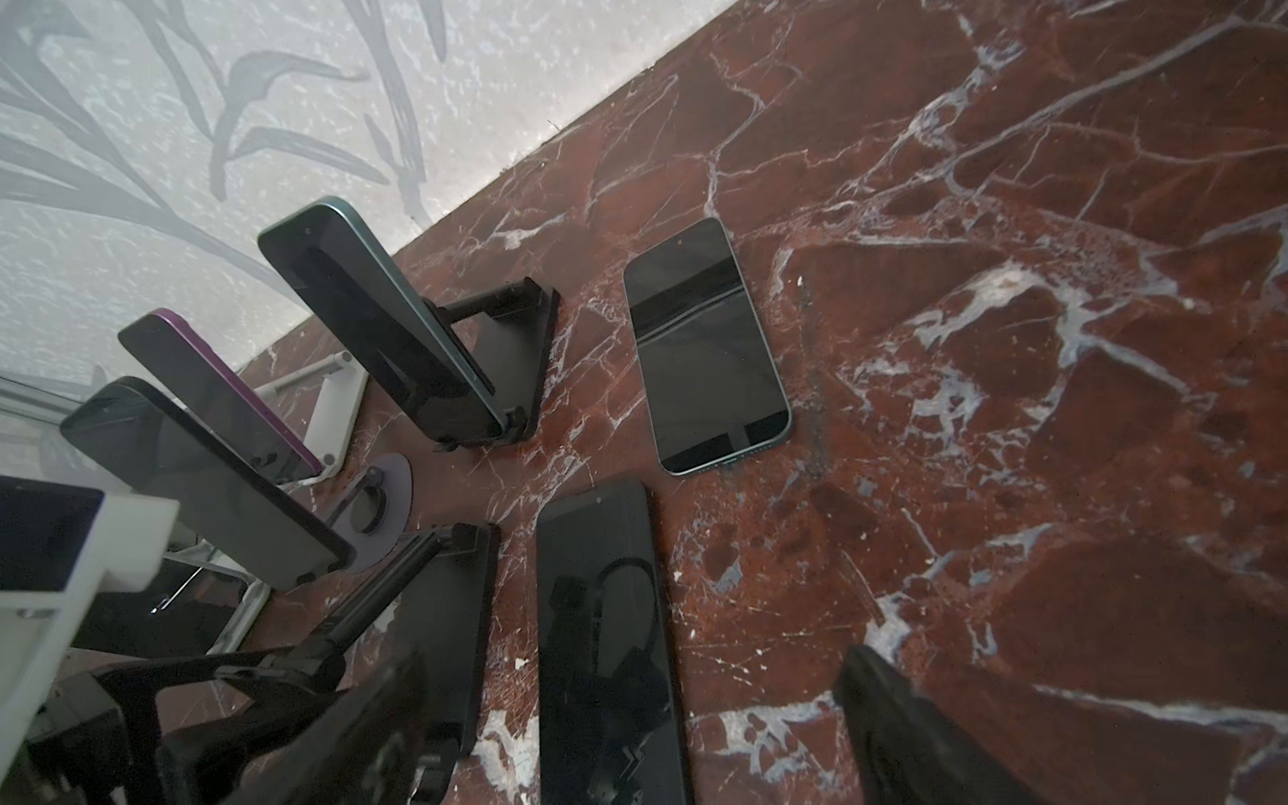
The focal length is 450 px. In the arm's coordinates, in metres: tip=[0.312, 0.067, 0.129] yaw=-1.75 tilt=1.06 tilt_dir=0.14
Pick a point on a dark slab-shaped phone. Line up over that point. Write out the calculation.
Dark slab-shaped phone: at (610, 702)
Spot straight below the gripper: (766, 668)
Offset right in the picture: about -0.070 m
Offset up in the picture: about -0.012 m
Picture right, in the arm's axes = (cos(yaw), sin(yaw)) = (cos(-1.75), sin(-1.75)) = (-0.178, -0.984)
Picture up, in the arm's axes = (-sin(yaw), cos(yaw)) = (0.984, -0.178)
Move = offset right * picture right + offset up * picture up = -0.070 * (-0.178, -0.984) + (-0.012) * (0.984, -0.178) = (0.001, 0.071) m
Goal = tip + move = (0.312, 0.067) + (0.001, 0.071) = (0.313, 0.138) m
Distance to move = sqrt(0.001^2 + 0.071^2) = 0.071 m
Lined up before the move (within 0.02 m)? 0.071 >= 0.02, so no
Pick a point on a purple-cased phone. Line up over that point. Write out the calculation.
Purple-cased phone: at (163, 342)
Spot straight below the gripper: (766, 668)
Offset right in the picture: about -0.348 m
Offset up in the picture: about 0.190 m
Picture right, in the arm's axes = (cos(yaw), sin(yaw)) = (cos(-1.75), sin(-1.75)) = (-0.178, -0.984)
Picture up, in the arm's axes = (-sin(yaw), cos(yaw)) = (0.984, -0.178)
Move = offset right * picture right + offset up * picture up = -0.348 * (-0.178, -0.984) + 0.190 * (0.984, -0.178) = (0.249, 0.309) m
Goal = tip + move = (0.312, 0.067) + (0.249, 0.309) = (0.561, 0.376) m
Distance to move = sqrt(0.249^2 + 0.309^2) = 0.397 m
Lined up before the move (within 0.02 m)? 0.397 >= 0.02, so no
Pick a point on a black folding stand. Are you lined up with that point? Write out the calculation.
Black folding stand: at (96, 742)
Spot straight below the gripper: (766, 668)
Offset right in the picture: about -0.196 m
Offset up in the picture: about -0.019 m
Picture right, in the arm's axes = (cos(yaw), sin(yaw)) = (cos(-1.75), sin(-1.75)) = (-0.178, -0.984)
Picture up, in the arm's axes = (-sin(yaw), cos(yaw)) = (0.984, -0.178)
Move = offset right * picture right + offset up * picture up = -0.196 * (-0.178, -0.984) + (-0.019) * (0.984, -0.178) = (0.016, 0.196) m
Goal = tip + move = (0.312, 0.067) + (0.016, 0.196) = (0.328, 0.263) m
Distance to move = sqrt(0.016^2 + 0.196^2) = 0.197 m
Lined up (within 0.02 m)? 0.197 >= 0.02, so no
